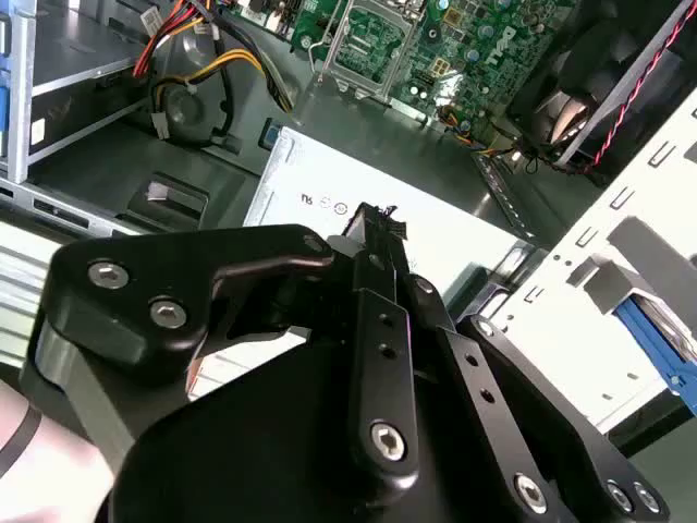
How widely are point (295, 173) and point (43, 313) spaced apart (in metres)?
0.144

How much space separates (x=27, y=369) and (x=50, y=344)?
0.46 inches

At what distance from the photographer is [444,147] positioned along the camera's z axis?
299 millimetres

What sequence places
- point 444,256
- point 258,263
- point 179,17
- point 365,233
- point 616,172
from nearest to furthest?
point 258,263 → point 365,233 → point 616,172 → point 444,256 → point 179,17

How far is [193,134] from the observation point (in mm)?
346

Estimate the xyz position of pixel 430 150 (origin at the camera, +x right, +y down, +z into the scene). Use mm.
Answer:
(54, -70, 276)

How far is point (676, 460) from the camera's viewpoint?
1590 millimetres

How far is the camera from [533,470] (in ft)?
0.229

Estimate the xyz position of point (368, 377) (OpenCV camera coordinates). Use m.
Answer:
(0.004, 0.020, 0.074)

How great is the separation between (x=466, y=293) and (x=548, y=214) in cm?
6.0

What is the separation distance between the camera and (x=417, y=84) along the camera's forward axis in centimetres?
30.8

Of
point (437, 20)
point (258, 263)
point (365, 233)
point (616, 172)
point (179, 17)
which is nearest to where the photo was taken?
point (258, 263)

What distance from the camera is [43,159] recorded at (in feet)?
0.757

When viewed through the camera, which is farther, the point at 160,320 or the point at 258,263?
the point at 258,263

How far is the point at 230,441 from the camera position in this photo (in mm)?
61

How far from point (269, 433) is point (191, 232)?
49mm

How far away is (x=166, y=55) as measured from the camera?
313 millimetres

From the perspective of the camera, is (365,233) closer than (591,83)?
Yes

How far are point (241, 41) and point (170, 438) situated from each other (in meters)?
0.296

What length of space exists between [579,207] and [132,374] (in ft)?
0.660

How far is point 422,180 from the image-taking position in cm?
21.8

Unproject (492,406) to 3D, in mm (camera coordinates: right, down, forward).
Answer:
(28, 28, 81)

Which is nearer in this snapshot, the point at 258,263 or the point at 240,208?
the point at 258,263
